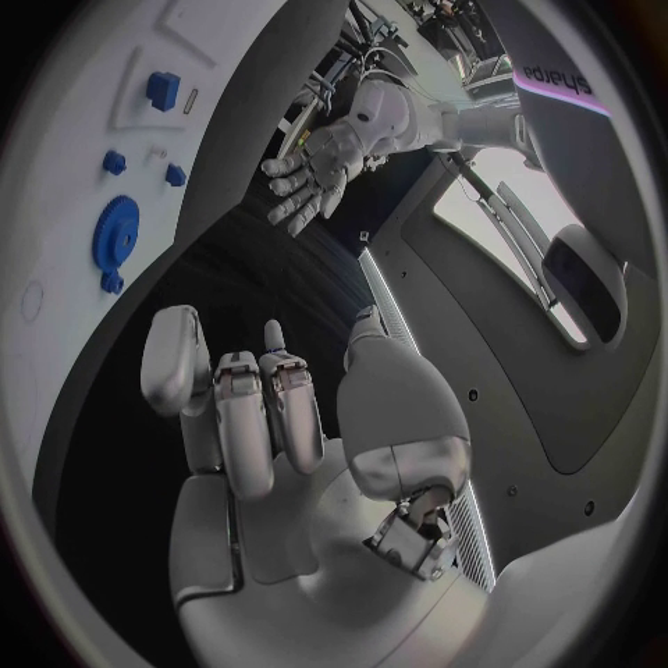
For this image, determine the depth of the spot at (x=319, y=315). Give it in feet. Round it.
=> 4 feet
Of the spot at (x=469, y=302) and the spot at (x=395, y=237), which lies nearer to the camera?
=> the spot at (x=469, y=302)
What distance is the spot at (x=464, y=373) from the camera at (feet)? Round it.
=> 4 feet
